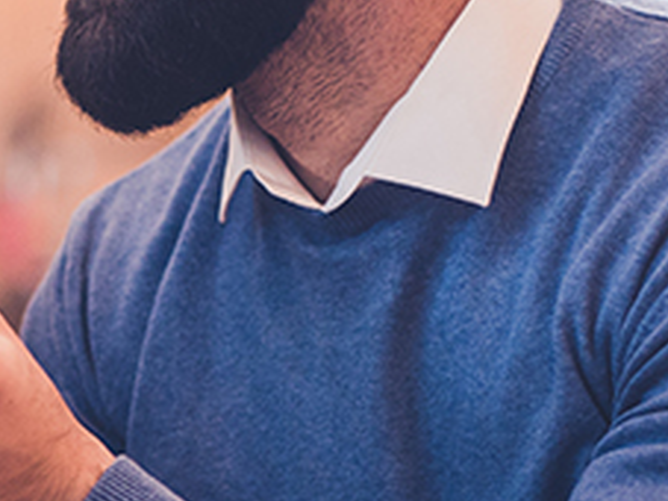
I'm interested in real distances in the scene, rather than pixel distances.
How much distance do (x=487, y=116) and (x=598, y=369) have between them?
17 centimetres

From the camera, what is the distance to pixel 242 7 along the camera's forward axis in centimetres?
130

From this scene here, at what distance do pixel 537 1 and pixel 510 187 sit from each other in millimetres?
141

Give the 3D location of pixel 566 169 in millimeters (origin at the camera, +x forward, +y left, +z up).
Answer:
(1262, -126, 46)

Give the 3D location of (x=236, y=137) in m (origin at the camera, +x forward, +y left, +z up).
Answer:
(1.39, 0.06, 0.07)

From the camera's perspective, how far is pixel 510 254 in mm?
1256

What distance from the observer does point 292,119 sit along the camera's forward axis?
4.47ft

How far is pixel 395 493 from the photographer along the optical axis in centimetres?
129

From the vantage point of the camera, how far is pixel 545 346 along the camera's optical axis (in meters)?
1.24

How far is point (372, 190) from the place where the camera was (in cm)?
132

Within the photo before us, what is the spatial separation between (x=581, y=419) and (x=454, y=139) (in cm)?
18

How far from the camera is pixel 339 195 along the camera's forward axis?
4.34ft

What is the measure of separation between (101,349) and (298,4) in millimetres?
302

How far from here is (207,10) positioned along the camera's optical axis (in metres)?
1.30

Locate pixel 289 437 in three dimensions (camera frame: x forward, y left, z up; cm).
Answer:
(133, 3, -11)

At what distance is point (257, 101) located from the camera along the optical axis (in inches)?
53.5
